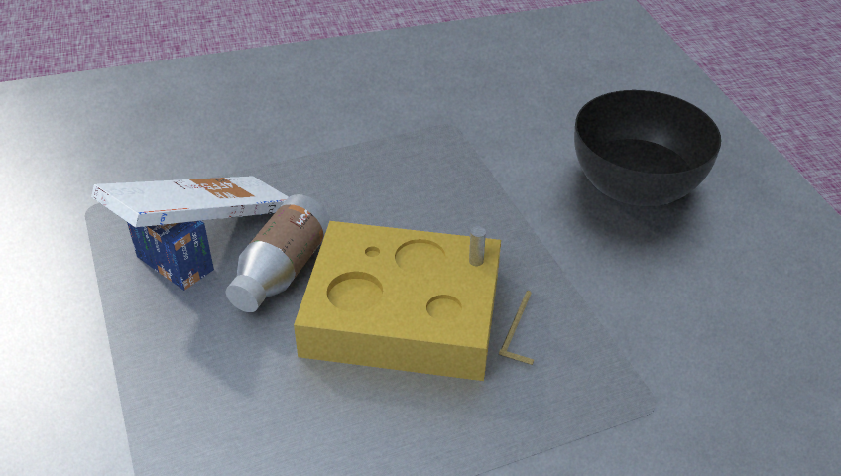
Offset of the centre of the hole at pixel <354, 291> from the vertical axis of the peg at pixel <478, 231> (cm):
10.5
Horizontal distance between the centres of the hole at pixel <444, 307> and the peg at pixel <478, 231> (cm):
6.0
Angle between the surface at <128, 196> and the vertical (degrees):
61
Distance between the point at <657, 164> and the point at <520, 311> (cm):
25.6
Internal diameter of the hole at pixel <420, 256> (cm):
4.3
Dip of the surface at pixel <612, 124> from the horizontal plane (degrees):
66
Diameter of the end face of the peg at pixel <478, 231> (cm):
1.2
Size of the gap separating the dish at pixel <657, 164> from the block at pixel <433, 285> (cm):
13.8
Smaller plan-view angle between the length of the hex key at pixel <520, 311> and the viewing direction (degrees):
21
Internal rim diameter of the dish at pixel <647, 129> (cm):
13.5
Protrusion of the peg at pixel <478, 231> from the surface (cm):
3.3
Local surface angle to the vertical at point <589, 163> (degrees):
8
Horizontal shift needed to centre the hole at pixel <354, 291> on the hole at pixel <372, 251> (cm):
4.8
